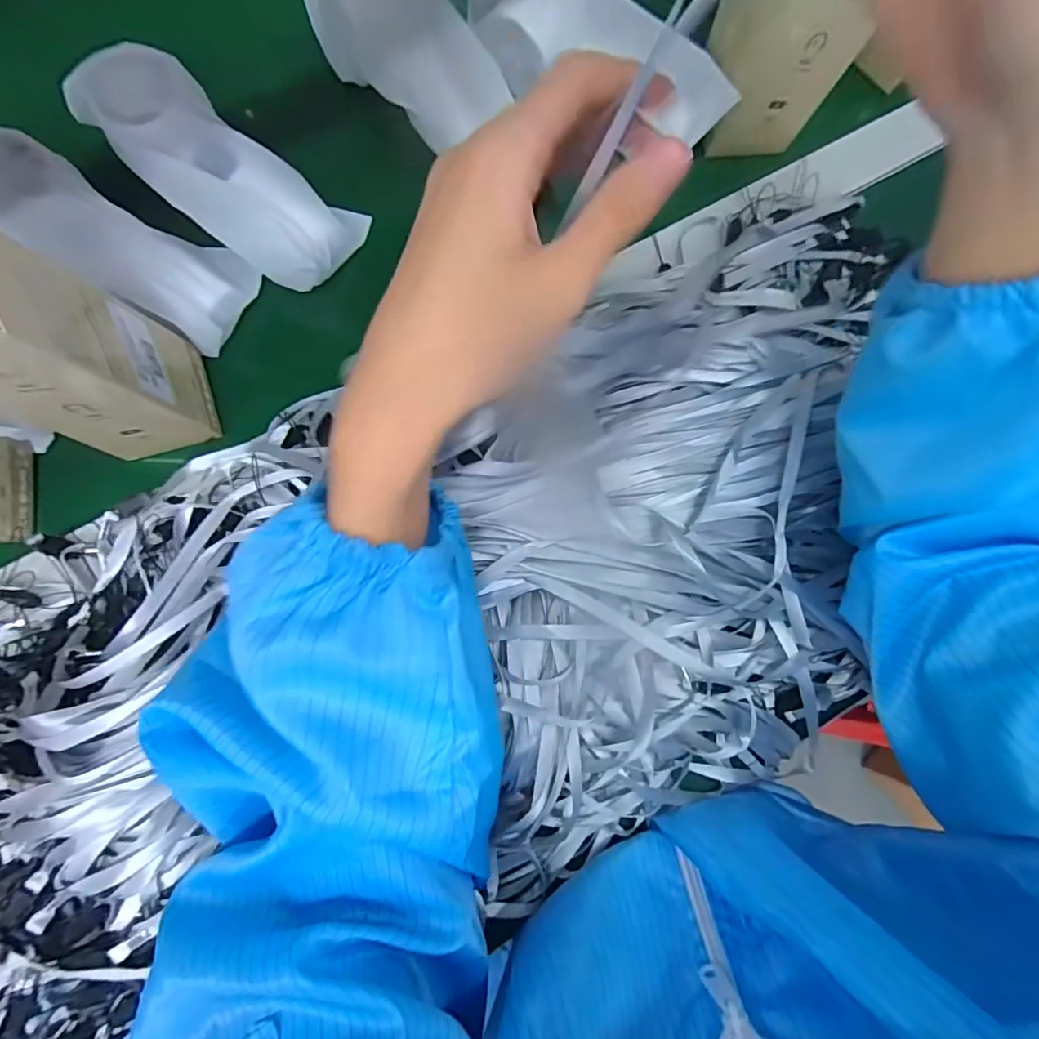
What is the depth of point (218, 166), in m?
0.318
